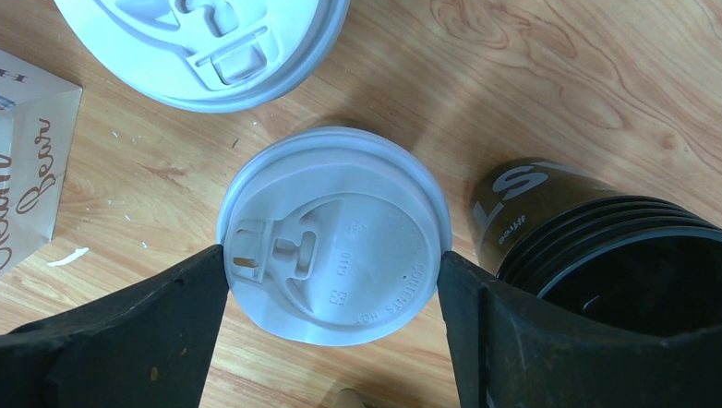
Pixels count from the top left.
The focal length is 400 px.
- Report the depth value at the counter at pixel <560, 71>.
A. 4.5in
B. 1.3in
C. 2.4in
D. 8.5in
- D. 8.5in
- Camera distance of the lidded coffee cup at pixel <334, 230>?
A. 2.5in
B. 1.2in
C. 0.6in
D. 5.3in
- D. 5.3in
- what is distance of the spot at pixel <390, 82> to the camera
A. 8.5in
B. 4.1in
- A. 8.5in
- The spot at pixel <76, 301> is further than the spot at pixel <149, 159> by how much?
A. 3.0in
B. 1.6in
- B. 1.6in
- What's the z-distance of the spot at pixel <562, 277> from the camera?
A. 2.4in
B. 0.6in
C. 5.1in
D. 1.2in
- C. 5.1in
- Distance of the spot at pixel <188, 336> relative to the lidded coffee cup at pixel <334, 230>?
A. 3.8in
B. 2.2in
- B. 2.2in
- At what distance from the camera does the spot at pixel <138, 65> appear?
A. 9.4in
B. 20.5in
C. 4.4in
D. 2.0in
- C. 4.4in
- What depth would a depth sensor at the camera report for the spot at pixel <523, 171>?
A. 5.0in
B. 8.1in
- B. 8.1in
